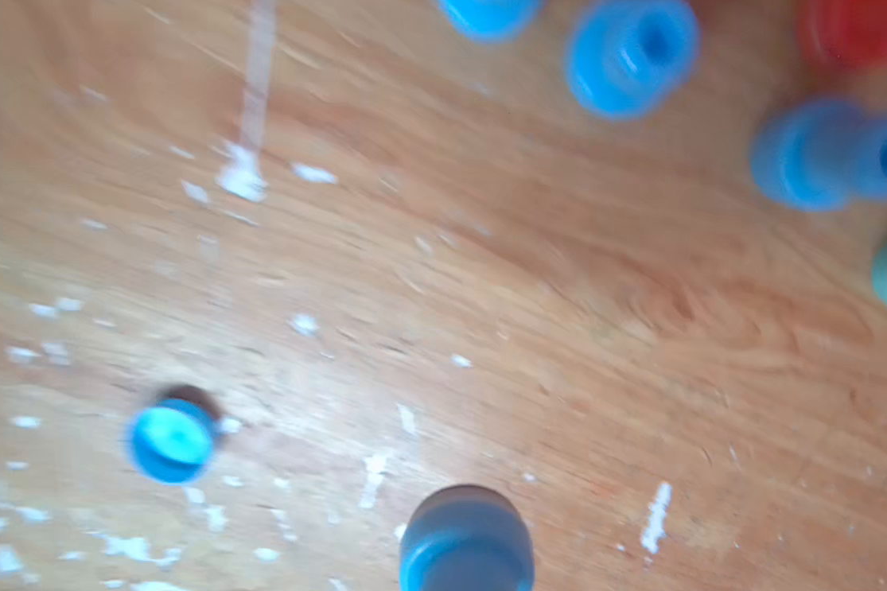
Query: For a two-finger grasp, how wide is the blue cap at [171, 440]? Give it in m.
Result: approx. 0.027 meters
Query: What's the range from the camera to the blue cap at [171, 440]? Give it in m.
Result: approx. 0.177 meters
